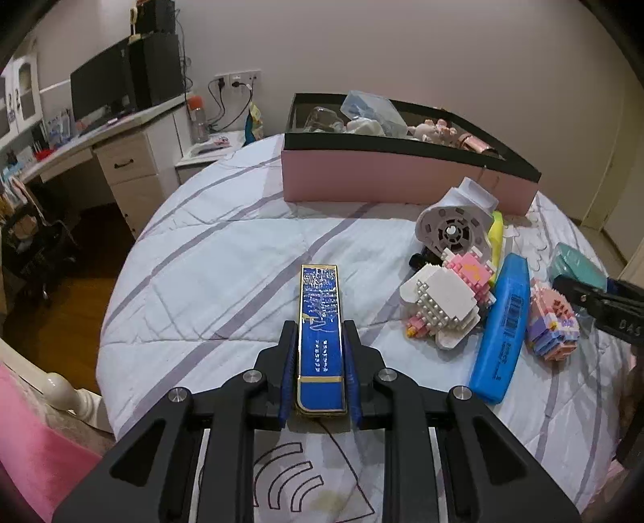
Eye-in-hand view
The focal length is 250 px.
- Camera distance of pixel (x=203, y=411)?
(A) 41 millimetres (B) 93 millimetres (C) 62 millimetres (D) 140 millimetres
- C
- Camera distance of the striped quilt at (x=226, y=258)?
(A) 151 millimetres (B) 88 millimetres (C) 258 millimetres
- A
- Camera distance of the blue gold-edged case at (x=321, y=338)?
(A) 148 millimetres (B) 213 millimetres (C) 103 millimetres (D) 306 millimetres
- C
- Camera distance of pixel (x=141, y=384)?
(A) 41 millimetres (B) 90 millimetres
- B
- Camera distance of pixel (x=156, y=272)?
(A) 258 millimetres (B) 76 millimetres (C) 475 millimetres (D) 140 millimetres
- D
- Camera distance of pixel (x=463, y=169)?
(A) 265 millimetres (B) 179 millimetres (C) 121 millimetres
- B
